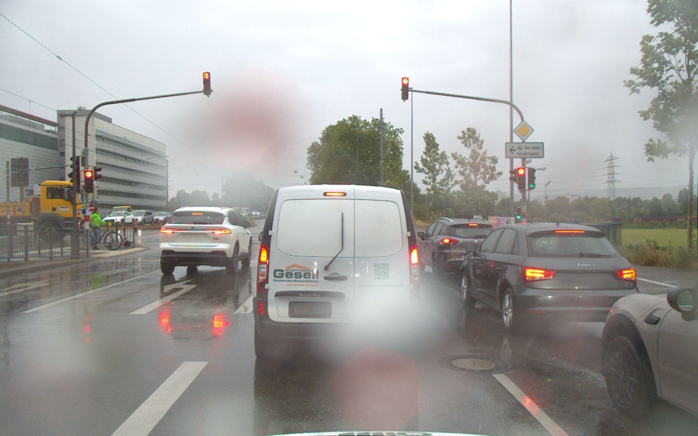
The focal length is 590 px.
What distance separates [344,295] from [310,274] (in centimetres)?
39

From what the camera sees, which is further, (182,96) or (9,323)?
(182,96)

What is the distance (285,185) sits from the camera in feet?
19.0

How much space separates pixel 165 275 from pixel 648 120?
15.0 meters

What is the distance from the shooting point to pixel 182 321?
14044 mm

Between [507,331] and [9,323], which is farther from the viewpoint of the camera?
[9,323]

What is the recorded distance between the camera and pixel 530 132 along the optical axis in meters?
23.2

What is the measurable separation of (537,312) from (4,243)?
44.1 ft

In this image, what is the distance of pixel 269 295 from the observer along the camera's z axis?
5.74 metres

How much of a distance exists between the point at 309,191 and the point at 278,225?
44cm

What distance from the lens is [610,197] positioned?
22337 mm

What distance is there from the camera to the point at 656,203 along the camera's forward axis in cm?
2167

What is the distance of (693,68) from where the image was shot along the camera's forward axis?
17.0m

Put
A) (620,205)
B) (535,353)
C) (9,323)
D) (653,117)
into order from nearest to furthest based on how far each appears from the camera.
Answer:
(535,353), (9,323), (653,117), (620,205)

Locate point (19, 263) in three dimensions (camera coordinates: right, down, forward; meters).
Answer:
(-8.71, 1.22, 15.26)

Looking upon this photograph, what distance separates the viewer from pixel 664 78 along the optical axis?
55.9 feet

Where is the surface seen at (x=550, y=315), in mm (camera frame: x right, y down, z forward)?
(2419, 1190, 7258)

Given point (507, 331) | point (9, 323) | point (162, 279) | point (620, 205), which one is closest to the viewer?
point (507, 331)

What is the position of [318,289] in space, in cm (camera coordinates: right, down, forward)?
(-35, 70, 573)

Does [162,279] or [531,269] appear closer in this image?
[531,269]

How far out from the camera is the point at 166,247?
14.0 meters

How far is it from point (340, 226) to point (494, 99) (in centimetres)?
1894

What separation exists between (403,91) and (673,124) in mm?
9634
